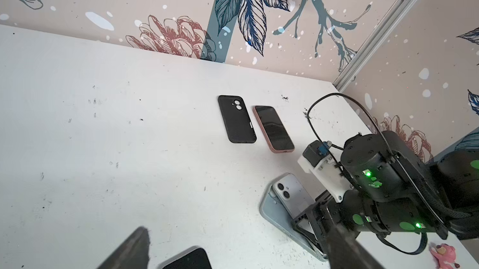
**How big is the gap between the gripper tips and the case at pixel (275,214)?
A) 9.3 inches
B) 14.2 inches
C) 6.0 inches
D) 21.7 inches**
B

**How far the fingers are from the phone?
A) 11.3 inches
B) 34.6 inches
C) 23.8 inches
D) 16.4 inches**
D

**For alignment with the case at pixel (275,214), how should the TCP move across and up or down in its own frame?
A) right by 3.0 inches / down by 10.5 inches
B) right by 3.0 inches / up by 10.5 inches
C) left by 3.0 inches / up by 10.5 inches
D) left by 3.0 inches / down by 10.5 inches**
A

